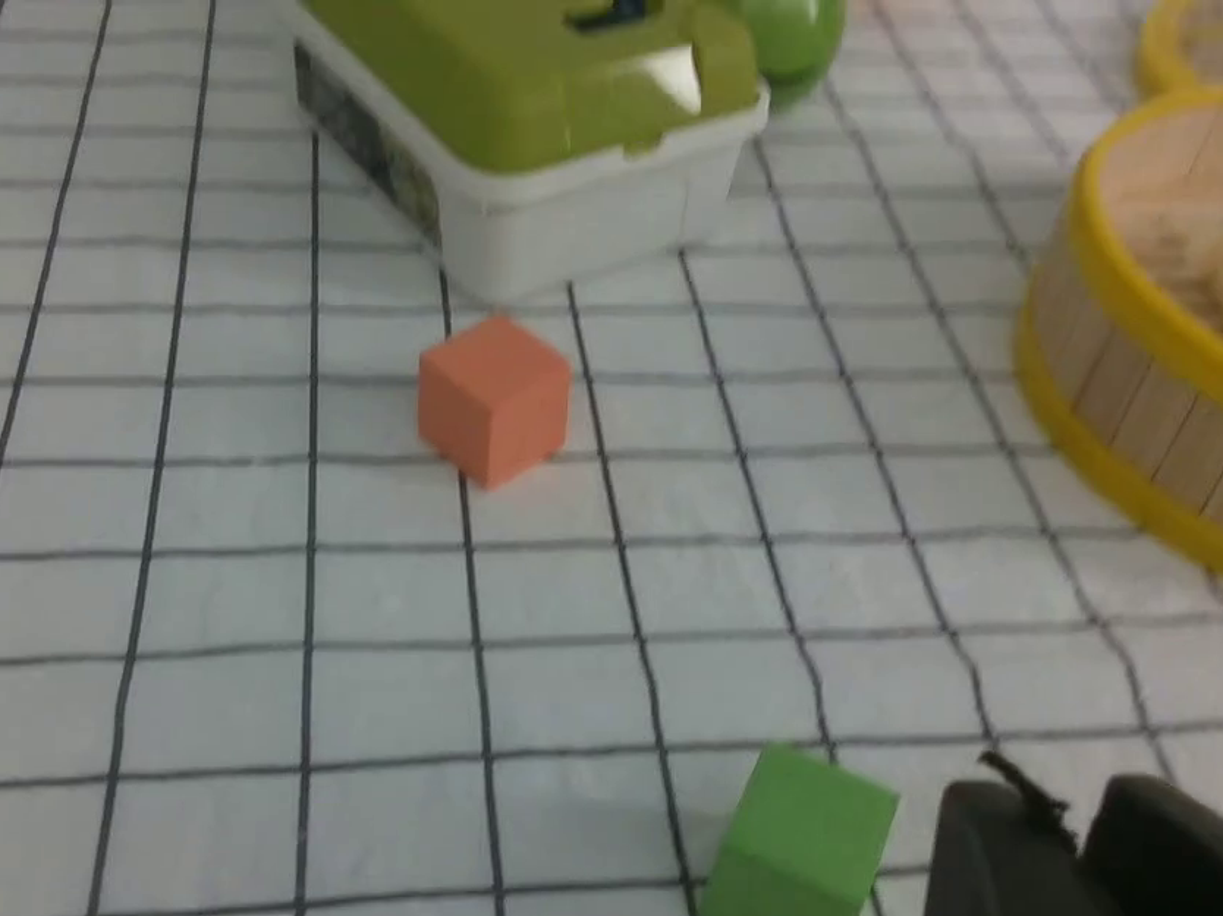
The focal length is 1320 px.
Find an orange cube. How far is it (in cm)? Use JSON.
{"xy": [494, 375], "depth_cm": 41.4}
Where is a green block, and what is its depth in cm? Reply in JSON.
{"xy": [807, 837], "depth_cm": 30.8}
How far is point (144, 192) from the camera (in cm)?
53.4
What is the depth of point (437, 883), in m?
0.329
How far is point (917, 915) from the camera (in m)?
0.335
